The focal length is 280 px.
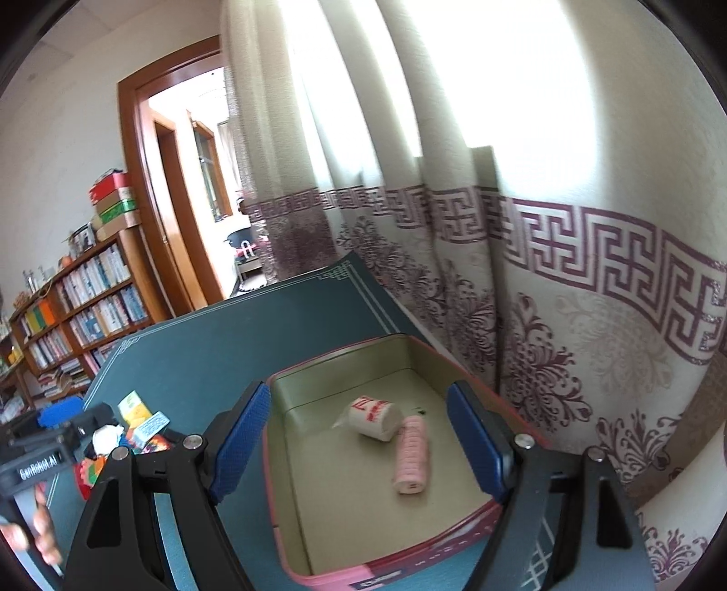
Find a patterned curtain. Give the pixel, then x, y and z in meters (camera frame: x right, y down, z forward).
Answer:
[567, 296], at (0.128, -0.009, 0.135)

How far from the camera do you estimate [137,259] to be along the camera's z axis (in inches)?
45.03

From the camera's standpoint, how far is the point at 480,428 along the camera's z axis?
0.076m

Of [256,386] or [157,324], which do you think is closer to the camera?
[256,386]

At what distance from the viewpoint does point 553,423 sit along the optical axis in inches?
7.02

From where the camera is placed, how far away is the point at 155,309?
1.248m

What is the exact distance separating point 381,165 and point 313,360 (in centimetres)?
24.6

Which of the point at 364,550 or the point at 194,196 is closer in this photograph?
the point at 364,550

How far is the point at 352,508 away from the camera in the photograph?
18.8cm

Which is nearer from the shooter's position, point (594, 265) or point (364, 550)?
point (594, 265)

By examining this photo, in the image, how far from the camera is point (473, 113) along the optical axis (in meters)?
0.165

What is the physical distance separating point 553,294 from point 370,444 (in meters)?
0.205

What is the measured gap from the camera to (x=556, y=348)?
15.8 centimetres

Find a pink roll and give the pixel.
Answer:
(411, 454)

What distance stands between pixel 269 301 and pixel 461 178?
0.519 meters

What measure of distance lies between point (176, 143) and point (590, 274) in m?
2.938

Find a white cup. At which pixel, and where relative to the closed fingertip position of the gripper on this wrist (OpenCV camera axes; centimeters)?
(374, 418), offset (1.3, 5.9, 10.7)

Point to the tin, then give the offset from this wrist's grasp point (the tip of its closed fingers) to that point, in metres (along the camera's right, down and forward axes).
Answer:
(336, 352), offset (-0.027, 0.013, 0.201)

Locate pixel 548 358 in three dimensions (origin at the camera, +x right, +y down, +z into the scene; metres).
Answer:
(0.140, 0.035, 0.169)

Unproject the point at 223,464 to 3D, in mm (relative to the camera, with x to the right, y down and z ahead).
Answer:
(-39, 44, 65)

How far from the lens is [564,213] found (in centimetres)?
11.6
